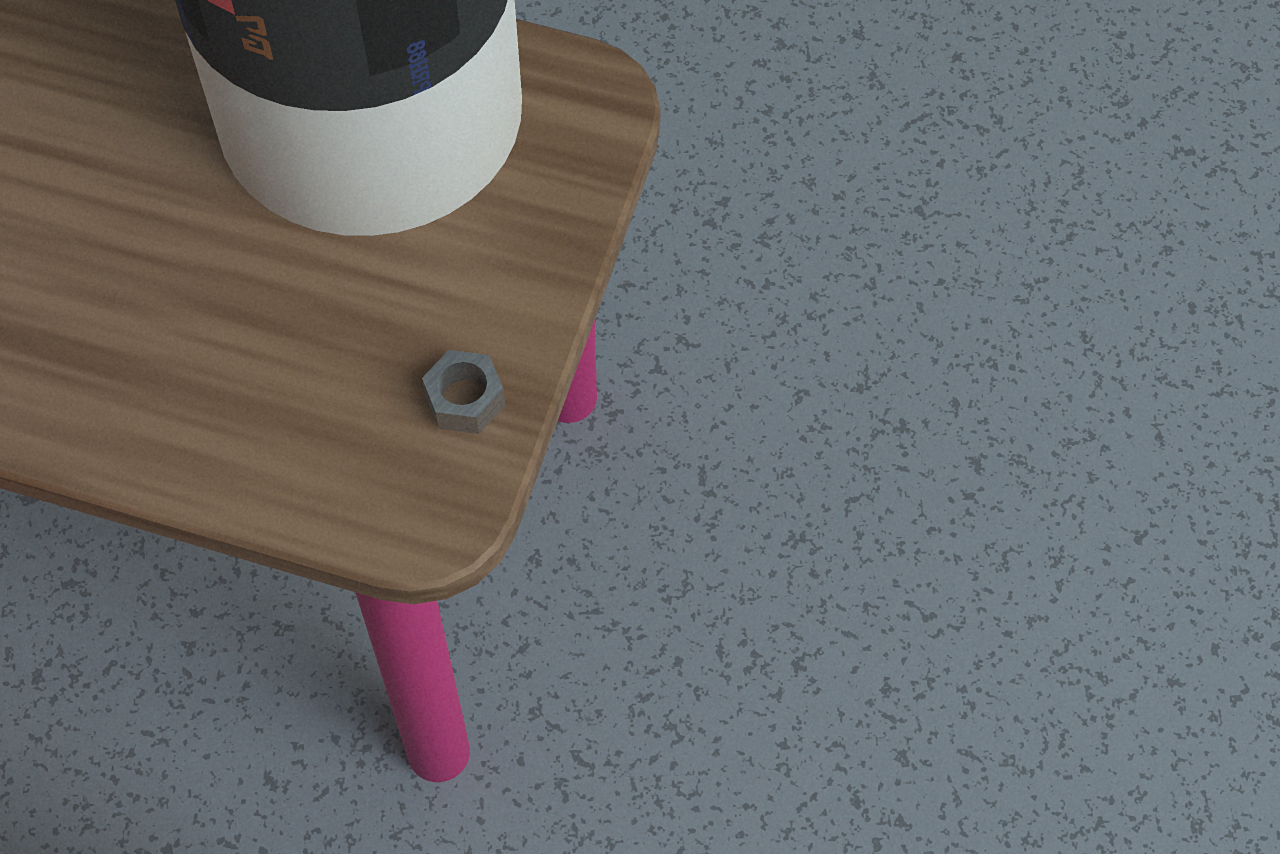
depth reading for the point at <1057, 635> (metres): 0.489
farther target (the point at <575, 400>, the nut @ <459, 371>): point at <575, 400>
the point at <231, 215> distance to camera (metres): 0.381
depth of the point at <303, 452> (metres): 0.358
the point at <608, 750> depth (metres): 0.475
